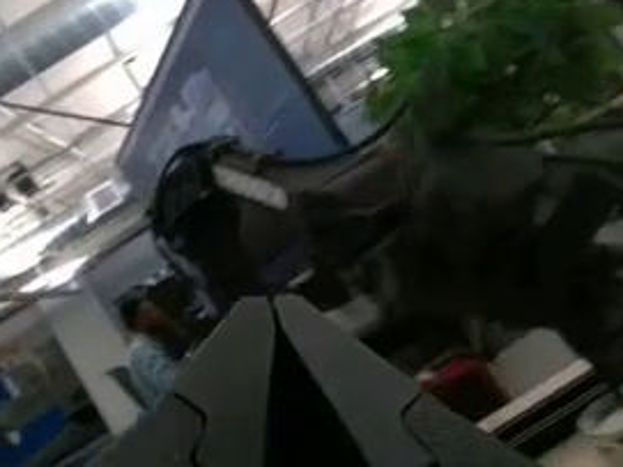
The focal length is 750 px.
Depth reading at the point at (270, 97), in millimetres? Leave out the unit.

1020

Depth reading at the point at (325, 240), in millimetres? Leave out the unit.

539

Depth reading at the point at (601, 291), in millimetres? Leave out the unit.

491

